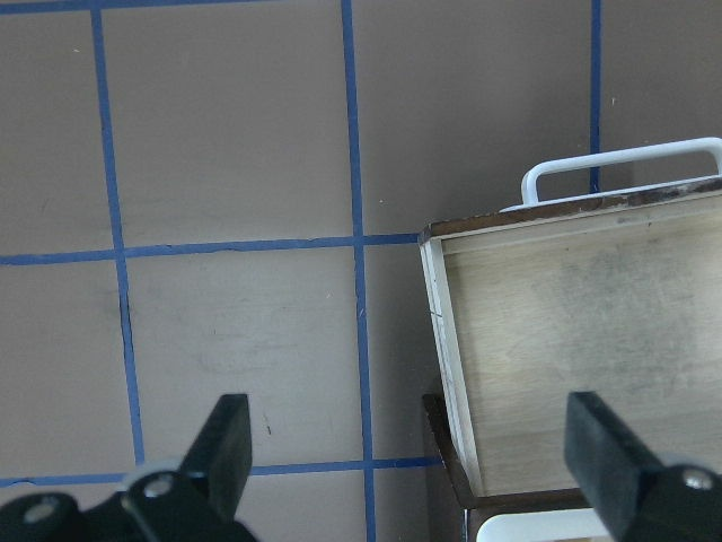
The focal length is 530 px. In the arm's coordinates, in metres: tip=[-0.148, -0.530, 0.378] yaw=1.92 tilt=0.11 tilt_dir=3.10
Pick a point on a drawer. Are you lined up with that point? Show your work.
Drawer: pixel (575, 340)
Spot straight below the gripper: (375, 268)
Error right in the picture ≈ 0.160 m
Error up in the picture ≈ -0.050 m
Picture right, in the arm's axes = (cos(yaw), sin(yaw)) = (cos(1.92), sin(1.92)) = (-0.342, 0.940)
Picture up, in the arm's axes = (-sin(yaw), cos(yaw)) = (-0.940, -0.342)
Move = error right × picture right + error up × picture up = 0.160 × (-0.342, 0.940) + (-0.050) × (-0.940, -0.342) = (-0.008, 0.168) m
New position = tip + move = (-0.148, -0.530) + (-0.008, 0.168) = (-0.156, -0.362) m
Length of the move = √((-0.008)² + 0.168²) = 0.168 m
Lined up (within 0.02 m)? 0.168 ≥ 0.02, so no
